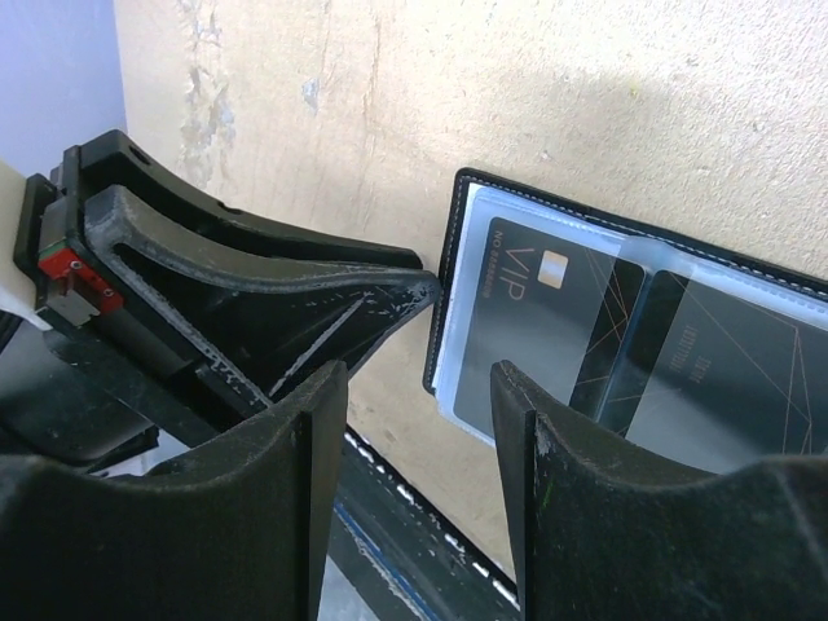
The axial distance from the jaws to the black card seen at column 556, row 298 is 28 mm.
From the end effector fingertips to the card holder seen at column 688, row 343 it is 77 mm.
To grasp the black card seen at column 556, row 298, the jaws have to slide right.
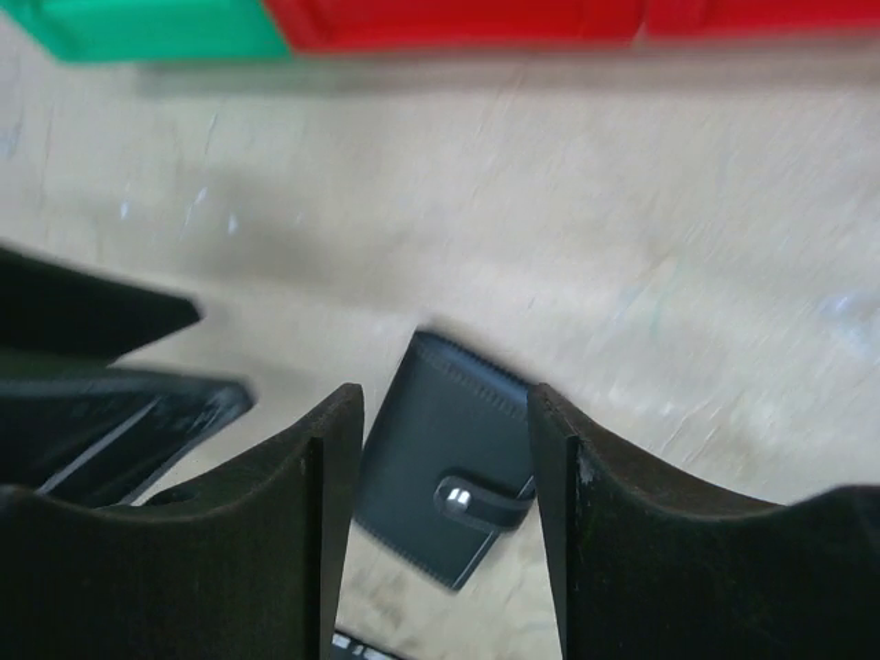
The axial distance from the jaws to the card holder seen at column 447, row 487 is 15 mm.
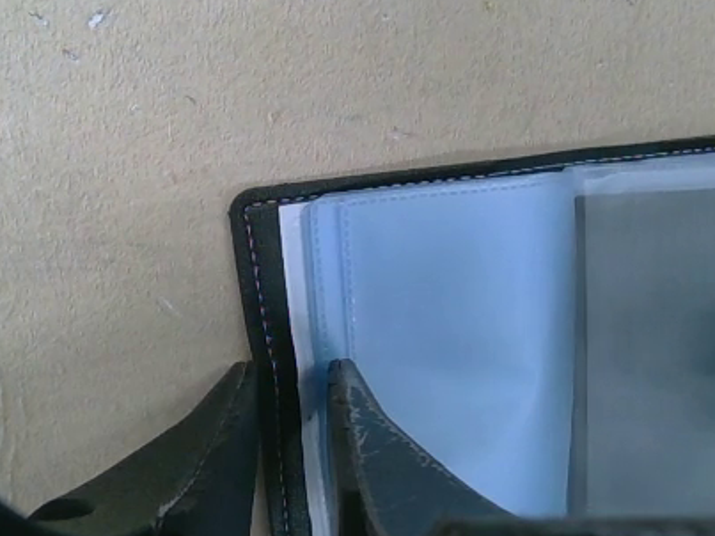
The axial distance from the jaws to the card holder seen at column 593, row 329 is 16 mm.
